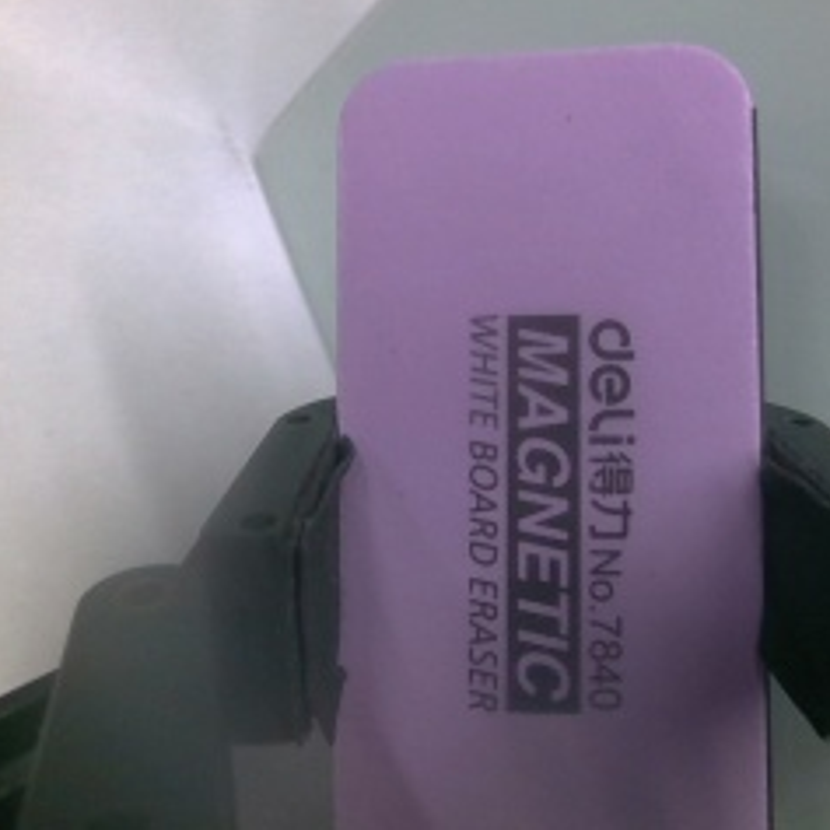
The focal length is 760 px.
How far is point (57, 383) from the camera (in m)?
0.13
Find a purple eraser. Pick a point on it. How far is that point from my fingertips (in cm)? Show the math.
Where the fingertips would meet: pixel (531, 467), depth: about 11.2 cm
Purple eraser: pixel (551, 393), depth: about 8.2 cm
Ahead = object depth - fingertip depth = 8.2 - 11.2 = -3.0 cm
Right of the fingertips: about 0.0 cm
Down from the fingertips: about -1.0 cm
Straight-line distance = sqrt(ahead^2 + right^2 + down^2) = sqrt((-3.0)^2 + 0.0^2 + (-1.0)^2) = 3.2 cm
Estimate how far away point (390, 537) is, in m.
0.09
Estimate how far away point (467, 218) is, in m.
0.08
